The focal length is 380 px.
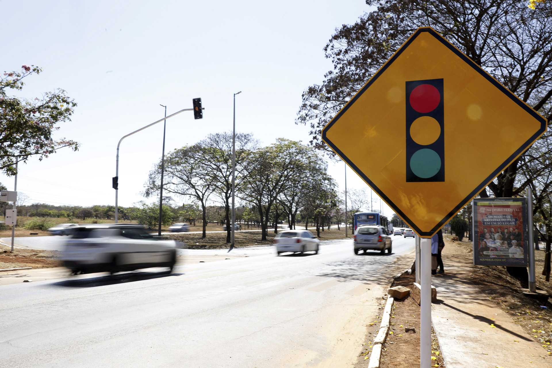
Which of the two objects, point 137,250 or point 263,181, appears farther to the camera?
point 263,181

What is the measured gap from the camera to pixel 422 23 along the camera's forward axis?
44.9ft

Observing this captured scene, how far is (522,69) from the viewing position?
43.9 ft

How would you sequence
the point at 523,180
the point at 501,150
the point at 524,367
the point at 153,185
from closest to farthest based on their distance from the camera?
the point at 501,150
the point at 524,367
the point at 523,180
the point at 153,185

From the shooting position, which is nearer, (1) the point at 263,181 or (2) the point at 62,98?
(2) the point at 62,98

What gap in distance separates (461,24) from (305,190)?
95.8 feet

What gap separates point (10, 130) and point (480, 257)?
15440 millimetres

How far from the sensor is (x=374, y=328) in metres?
6.24

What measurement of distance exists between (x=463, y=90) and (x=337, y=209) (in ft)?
217

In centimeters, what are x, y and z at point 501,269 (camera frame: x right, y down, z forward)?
(905, 343, 1530)

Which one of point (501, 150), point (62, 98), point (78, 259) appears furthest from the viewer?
point (62, 98)

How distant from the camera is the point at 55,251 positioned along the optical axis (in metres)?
15.1

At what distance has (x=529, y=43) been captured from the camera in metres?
13.2

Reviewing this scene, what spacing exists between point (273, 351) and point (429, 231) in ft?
11.9

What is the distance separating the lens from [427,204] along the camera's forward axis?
200 centimetres

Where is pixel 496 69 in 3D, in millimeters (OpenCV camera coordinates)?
(7957, -4142, 13805)

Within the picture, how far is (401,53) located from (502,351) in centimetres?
428

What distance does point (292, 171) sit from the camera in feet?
132

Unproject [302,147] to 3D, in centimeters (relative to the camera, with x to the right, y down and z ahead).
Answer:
(279, -379, 4012)

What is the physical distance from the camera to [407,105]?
208 cm

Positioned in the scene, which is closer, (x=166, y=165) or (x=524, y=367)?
(x=524, y=367)

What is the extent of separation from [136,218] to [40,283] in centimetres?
4124

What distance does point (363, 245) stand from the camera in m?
21.9
